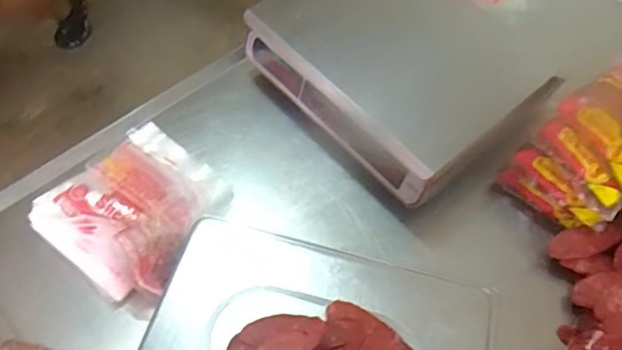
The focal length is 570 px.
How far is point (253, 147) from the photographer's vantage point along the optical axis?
0.800 meters

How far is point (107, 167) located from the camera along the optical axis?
2.412 feet

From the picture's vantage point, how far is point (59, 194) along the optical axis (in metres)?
0.689

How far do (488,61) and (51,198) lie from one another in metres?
0.657

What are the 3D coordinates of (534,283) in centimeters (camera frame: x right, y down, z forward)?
(28.0, 13.6, 70.9)

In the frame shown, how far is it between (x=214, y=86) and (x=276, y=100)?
96mm

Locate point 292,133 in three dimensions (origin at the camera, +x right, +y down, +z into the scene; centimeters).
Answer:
(-2.7, -6.1, 82.4)

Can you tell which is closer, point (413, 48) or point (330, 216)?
point (330, 216)

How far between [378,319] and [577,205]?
29.9 centimetres

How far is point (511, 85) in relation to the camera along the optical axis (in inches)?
34.49

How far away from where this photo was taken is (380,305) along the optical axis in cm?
57.9

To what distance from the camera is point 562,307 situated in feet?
2.260

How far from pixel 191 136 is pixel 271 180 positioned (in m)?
0.131

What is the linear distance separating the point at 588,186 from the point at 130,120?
593 mm

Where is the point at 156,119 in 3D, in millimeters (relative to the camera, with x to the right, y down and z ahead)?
(-215, -78, 787)

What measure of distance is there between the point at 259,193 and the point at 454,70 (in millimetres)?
370

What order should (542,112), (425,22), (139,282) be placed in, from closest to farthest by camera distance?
(139,282) → (542,112) → (425,22)

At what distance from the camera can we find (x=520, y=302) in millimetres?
703

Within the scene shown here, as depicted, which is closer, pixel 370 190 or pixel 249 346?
pixel 249 346

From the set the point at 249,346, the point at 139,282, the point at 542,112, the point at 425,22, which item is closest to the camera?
the point at 249,346

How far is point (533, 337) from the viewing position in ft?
2.224

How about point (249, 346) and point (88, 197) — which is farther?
point (88, 197)

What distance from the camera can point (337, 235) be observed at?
0.722 m
